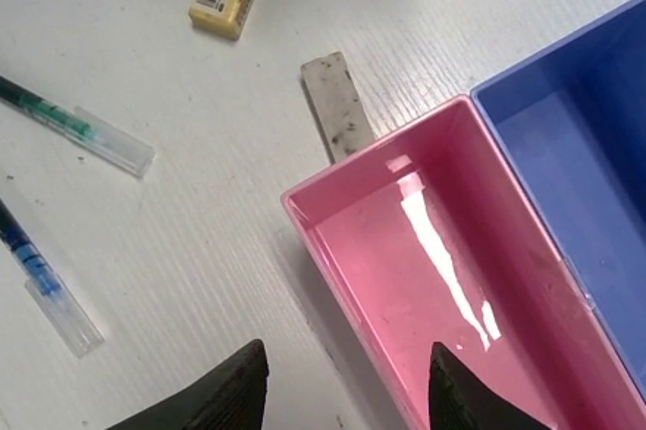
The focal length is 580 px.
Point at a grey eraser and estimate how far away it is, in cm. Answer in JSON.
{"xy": [336, 104], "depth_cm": 25.9}
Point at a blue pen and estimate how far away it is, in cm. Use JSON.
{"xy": [3, 225], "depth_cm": 26.3}
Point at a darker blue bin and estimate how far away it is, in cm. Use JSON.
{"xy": [634, 63], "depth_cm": 22.1}
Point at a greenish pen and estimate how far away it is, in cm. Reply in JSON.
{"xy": [25, 100], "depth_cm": 26.6}
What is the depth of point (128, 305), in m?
0.27
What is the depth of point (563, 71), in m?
0.23
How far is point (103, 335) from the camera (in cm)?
26.8
